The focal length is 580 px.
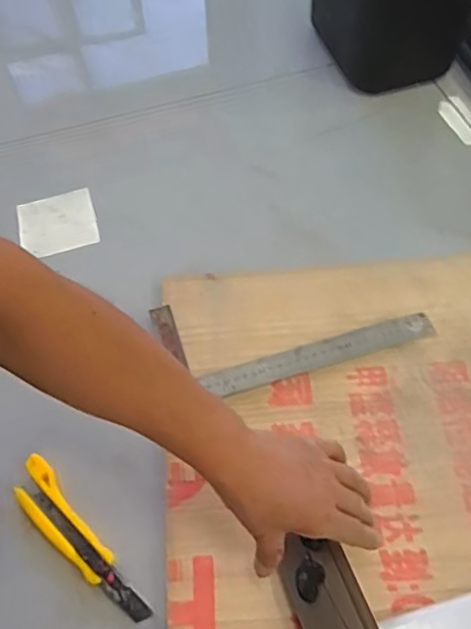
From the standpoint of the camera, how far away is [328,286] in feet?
2.257

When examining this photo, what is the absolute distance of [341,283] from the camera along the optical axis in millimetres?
690

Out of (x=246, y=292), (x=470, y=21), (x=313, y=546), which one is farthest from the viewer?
(x=470, y=21)

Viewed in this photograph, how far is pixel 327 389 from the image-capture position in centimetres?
63.5

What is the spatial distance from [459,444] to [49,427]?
440mm

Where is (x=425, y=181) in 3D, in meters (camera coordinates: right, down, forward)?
(0.253, -0.180, 0.770)

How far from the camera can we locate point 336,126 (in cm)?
83.5

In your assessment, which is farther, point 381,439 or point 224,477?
point 381,439

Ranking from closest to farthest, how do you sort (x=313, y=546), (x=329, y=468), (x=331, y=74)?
(x=329, y=468) < (x=313, y=546) < (x=331, y=74)

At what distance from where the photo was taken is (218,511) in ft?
1.905

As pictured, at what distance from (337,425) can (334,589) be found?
150 mm

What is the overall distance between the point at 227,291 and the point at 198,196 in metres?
0.179

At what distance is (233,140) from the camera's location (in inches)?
32.87

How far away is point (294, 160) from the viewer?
2.655ft

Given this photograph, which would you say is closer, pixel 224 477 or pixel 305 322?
pixel 224 477

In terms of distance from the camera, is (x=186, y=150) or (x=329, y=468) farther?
(x=186, y=150)

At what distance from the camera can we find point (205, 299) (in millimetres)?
686

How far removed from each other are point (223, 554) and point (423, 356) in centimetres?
29.4

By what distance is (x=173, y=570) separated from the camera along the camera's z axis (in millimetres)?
548

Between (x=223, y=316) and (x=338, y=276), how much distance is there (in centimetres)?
14.6

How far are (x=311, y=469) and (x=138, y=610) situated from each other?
209mm

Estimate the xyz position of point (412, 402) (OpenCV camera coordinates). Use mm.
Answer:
(184, 88, 632)

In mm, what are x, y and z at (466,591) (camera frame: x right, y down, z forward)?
(199, 237, 547)
